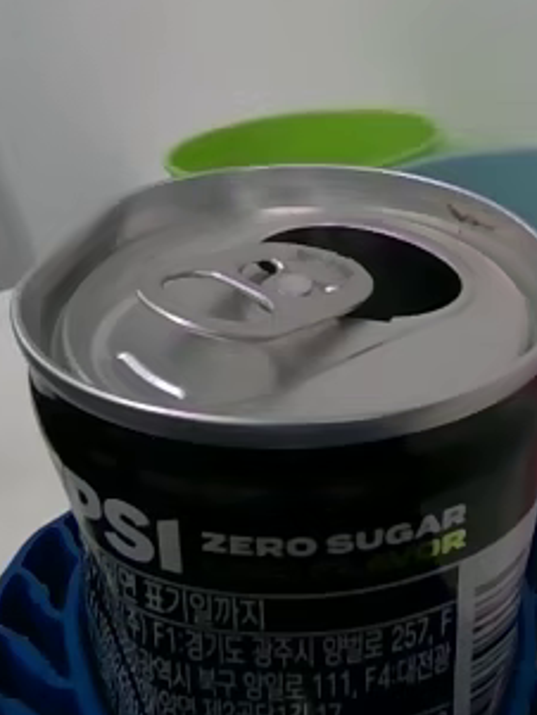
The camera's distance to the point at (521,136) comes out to 51.7 cm.
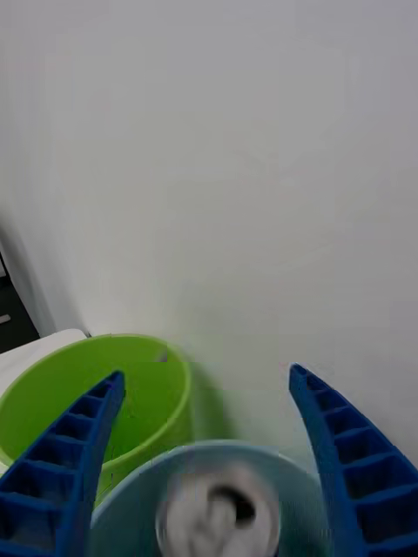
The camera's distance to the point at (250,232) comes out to 21.4 cm.
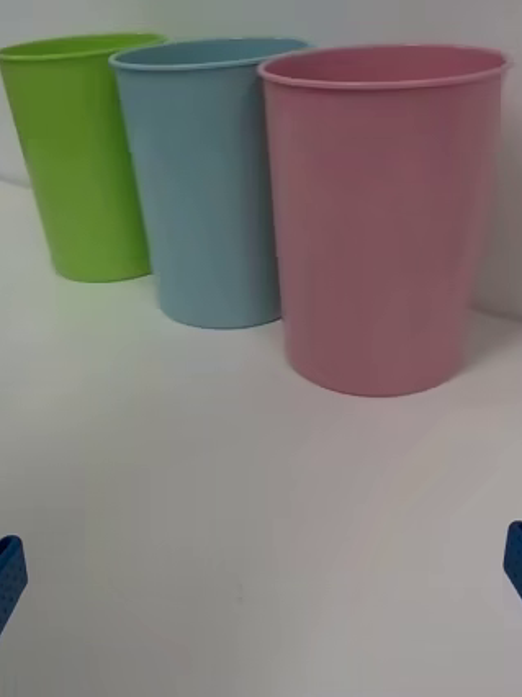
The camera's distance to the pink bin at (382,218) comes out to 40.9 cm.
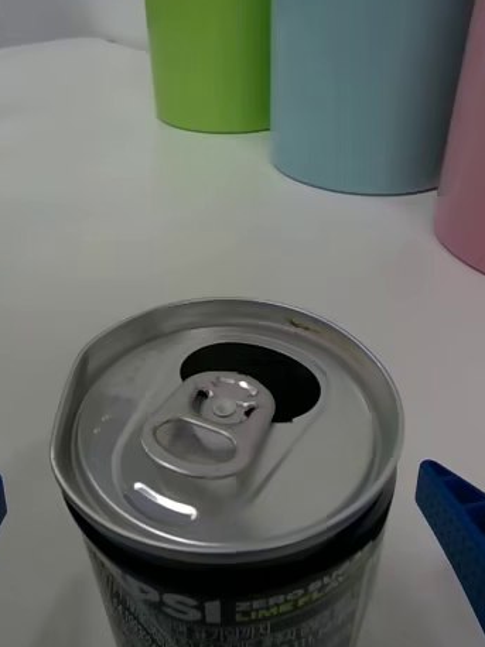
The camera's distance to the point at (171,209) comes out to 37.5 cm.
